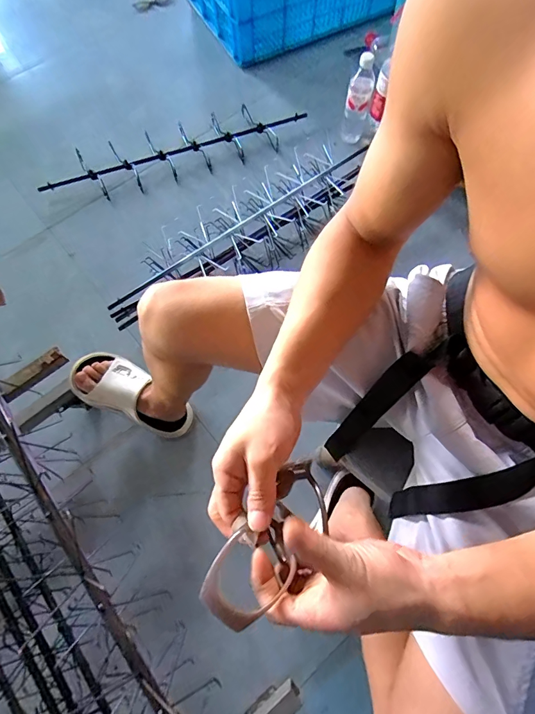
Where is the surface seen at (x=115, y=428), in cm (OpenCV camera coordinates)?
(-32.6, 15.3, 83.1)

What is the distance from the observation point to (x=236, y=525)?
0.318 meters

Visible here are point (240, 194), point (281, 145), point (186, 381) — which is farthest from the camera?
point (281, 145)

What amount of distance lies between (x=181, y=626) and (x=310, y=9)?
1585 mm

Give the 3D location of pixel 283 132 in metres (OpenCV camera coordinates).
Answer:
(0.043, -0.609, 1.053)

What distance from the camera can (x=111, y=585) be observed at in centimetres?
66.8

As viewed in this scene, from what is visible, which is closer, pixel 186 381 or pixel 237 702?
pixel 186 381

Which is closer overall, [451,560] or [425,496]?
[451,560]

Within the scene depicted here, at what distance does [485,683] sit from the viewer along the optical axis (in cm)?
34.4

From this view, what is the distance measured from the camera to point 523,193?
21.7cm

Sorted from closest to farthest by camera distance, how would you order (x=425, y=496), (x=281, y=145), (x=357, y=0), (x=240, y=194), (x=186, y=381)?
(x=425, y=496) < (x=186, y=381) < (x=240, y=194) < (x=281, y=145) < (x=357, y=0)

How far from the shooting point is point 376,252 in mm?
383

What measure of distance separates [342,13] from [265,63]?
281mm

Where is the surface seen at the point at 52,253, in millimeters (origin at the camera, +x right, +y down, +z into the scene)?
(-513, -247, 924)

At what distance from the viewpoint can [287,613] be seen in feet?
0.905

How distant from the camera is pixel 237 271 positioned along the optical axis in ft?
2.875

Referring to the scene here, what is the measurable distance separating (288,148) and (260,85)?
1.000 ft

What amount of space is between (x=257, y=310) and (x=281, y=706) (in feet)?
1.912

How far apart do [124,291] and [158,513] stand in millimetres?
470

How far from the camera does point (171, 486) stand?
2.574ft

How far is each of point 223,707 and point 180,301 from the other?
63.6 centimetres

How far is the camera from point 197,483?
811mm

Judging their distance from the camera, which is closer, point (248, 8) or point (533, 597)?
point (533, 597)
